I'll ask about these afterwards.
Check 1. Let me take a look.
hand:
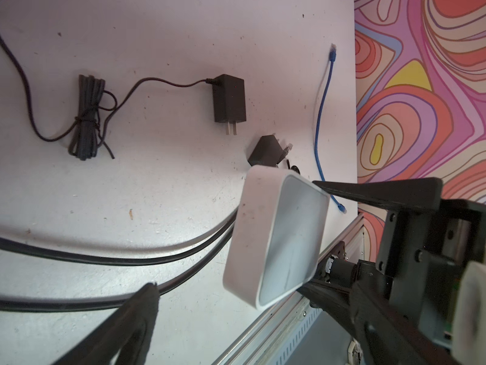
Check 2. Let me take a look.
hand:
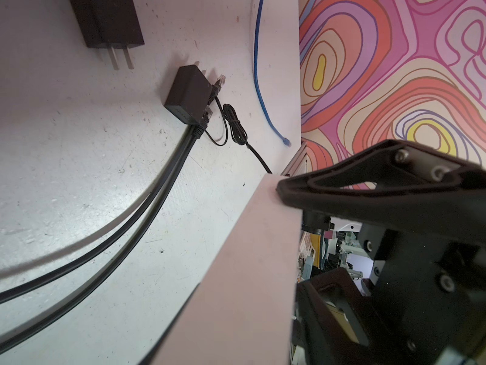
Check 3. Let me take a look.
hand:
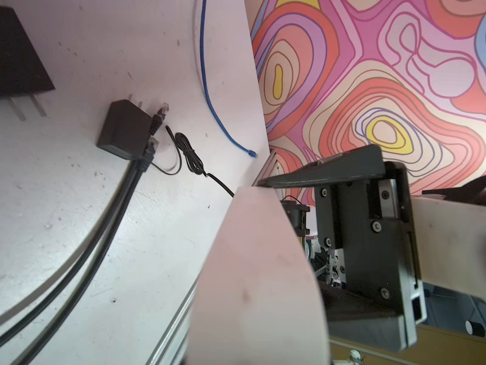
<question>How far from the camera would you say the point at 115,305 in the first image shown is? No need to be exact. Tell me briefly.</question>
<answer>Estimated at 20 cm.</answer>
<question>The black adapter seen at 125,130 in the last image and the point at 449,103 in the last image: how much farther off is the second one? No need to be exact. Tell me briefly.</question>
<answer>Roughly 28 cm farther from the camera.</answer>
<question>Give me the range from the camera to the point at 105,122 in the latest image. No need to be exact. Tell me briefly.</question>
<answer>It's roughly 22 cm from the lens.</answer>
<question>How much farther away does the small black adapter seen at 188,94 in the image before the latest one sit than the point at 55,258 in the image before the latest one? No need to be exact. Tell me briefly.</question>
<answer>Something like 5 cm.</answer>
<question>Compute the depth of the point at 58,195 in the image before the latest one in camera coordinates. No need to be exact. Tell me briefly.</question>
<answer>It's 16 cm away.</answer>
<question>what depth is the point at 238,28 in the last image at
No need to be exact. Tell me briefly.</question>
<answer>About 48 cm from the camera.</answer>
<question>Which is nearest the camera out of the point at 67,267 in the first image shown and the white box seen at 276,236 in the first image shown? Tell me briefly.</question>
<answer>Closer: the white box seen at 276,236 in the first image shown</answer>
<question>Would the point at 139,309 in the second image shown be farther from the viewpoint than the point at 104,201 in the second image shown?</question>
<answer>Yep.</answer>
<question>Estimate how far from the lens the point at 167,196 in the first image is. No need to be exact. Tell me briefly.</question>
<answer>Close to 23 cm.</answer>
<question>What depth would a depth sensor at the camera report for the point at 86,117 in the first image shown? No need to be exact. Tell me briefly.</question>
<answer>Approximately 16 cm.</answer>
